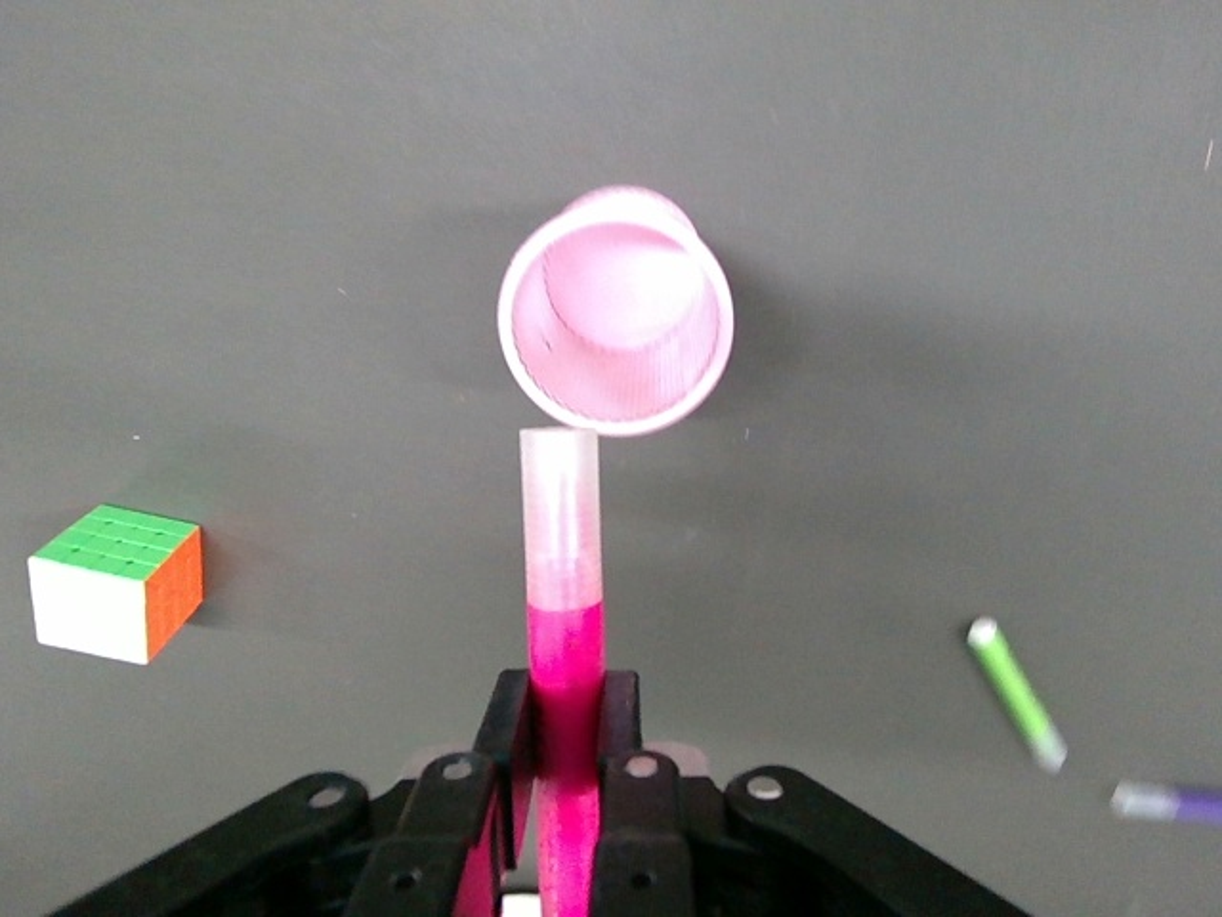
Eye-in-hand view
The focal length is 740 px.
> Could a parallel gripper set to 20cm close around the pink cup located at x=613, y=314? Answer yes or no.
Yes
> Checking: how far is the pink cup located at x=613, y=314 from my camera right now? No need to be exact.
38cm, roughly.
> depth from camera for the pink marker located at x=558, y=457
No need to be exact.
14cm or so.
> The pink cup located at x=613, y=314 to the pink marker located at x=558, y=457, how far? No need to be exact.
Estimated: 25cm.
